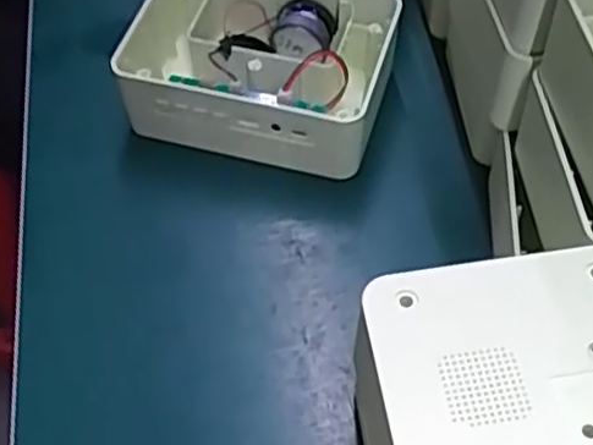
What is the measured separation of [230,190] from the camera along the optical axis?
0.46m

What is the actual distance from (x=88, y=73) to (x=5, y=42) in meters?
0.26

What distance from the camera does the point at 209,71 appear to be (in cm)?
44.9

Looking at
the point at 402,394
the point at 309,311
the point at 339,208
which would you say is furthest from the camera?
the point at 339,208

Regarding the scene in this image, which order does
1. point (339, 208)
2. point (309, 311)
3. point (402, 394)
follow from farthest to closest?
point (339, 208)
point (309, 311)
point (402, 394)

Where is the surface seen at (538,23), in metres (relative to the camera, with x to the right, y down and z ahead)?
(0.104, -0.085, 0.353)

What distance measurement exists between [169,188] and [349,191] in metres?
0.11

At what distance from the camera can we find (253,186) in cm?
46.0

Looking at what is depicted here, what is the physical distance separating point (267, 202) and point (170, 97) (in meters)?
0.08

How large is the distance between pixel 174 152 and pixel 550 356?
272mm

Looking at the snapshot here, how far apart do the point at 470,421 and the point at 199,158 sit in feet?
0.86

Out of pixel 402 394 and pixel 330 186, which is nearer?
pixel 402 394

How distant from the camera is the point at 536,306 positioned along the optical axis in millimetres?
280

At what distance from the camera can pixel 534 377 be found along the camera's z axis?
0.864 ft

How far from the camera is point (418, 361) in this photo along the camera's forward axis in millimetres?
267

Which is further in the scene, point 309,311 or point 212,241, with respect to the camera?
point 212,241

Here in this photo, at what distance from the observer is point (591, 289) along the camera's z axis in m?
0.28

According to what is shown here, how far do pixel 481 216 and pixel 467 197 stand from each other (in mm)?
14

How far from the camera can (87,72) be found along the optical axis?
51.2 centimetres

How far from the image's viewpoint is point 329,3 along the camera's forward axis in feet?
1.58

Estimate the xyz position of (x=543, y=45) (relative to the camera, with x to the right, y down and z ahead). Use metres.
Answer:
(0.109, -0.077, 0.360)

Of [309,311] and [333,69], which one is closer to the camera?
[309,311]

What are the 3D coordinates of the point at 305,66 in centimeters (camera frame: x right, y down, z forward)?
(0.5, -8.4, 44.6)
